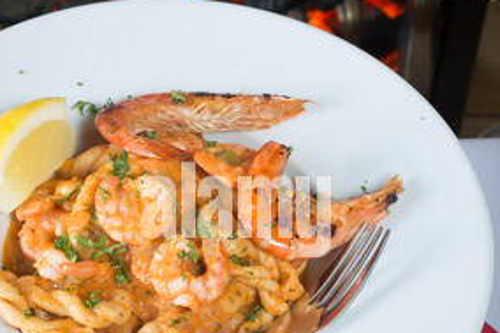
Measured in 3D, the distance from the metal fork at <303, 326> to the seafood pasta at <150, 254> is 0.076 m.
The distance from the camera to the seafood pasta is 0.531 m.
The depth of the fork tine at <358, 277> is 0.503 m.
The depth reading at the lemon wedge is 0.526 m.
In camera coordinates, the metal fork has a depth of 0.498 m.
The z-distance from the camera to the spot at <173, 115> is 0.559 m.
